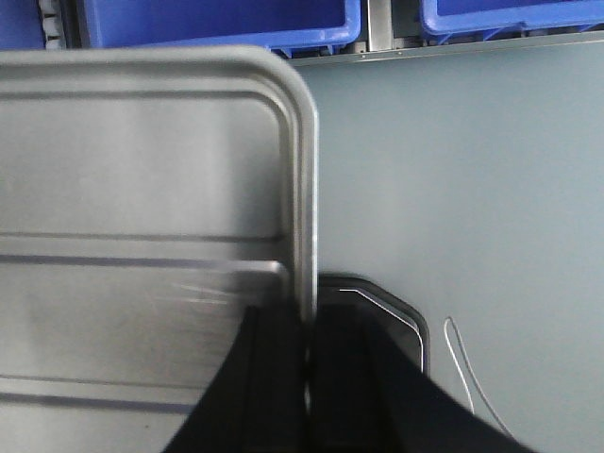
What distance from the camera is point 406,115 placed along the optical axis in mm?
956

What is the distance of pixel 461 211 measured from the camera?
2.953ft

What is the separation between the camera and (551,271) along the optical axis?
37.26 inches

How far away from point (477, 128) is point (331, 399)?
3.054 ft

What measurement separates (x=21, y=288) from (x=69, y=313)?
15 mm

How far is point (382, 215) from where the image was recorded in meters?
0.957

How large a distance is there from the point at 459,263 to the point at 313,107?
857 mm

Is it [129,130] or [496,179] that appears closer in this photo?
[129,130]

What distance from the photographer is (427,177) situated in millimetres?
913

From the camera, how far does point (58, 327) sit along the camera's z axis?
0.422ft

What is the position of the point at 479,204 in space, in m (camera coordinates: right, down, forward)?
(0.345, -0.012, 0.907)

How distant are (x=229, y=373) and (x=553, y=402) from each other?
3.787ft

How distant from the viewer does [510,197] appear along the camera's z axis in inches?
36.23

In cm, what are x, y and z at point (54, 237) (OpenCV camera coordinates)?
(-6.4, 0.7, 12.2)

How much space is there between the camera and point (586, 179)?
954 millimetres

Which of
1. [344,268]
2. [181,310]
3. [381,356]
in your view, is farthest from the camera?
[344,268]

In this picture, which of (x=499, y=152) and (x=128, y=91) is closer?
(x=128, y=91)
